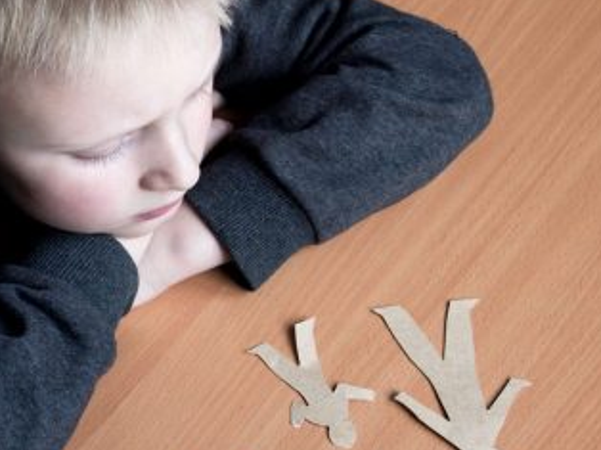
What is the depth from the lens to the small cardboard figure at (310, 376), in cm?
70.7
